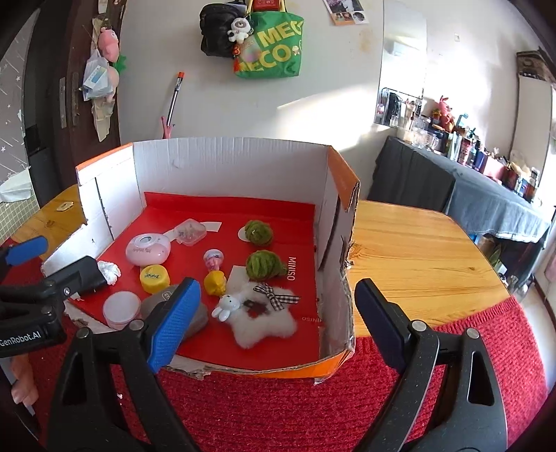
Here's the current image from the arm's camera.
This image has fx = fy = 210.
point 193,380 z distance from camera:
112 mm
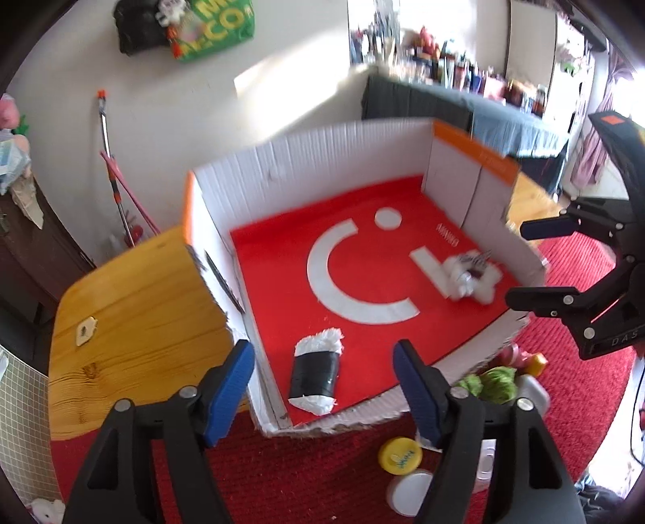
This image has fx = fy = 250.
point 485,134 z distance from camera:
569 mm
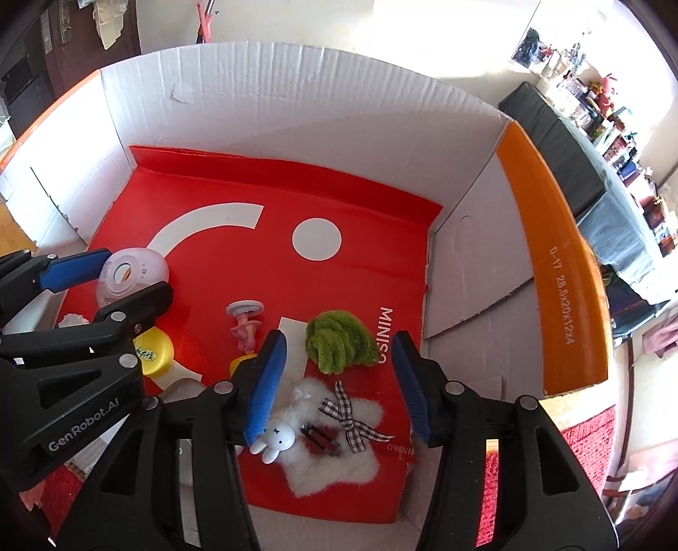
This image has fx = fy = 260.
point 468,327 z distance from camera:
114 mm
